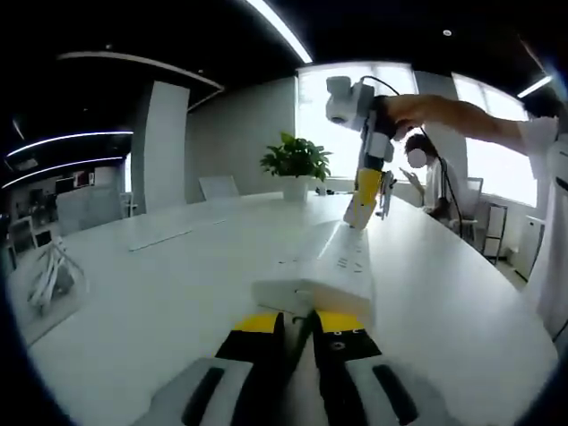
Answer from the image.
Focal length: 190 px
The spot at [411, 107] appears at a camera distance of 20.2 cm.
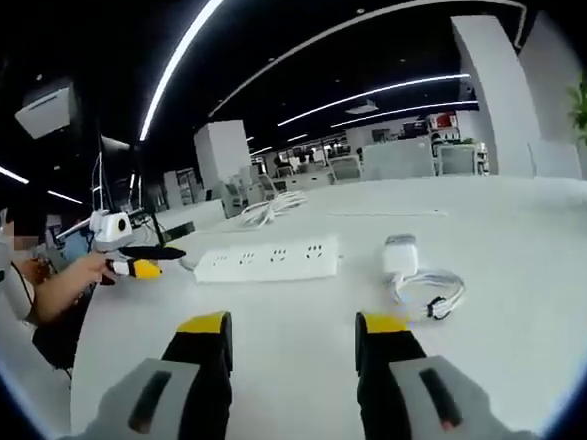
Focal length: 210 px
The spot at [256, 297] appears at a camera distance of 22.4 cm.
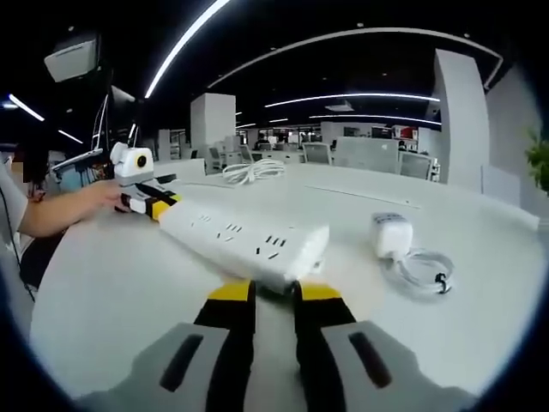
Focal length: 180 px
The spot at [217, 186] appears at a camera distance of 49.5 cm.
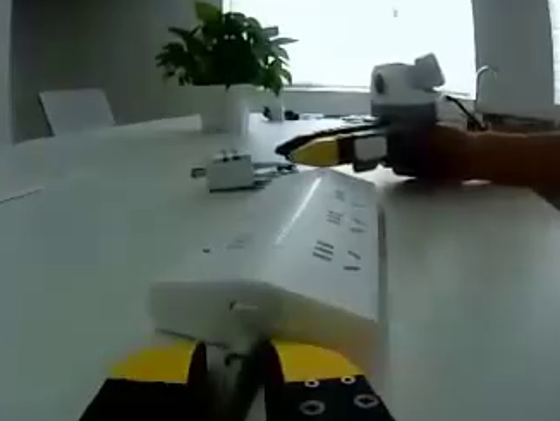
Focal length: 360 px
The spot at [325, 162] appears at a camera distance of 34.5 cm.
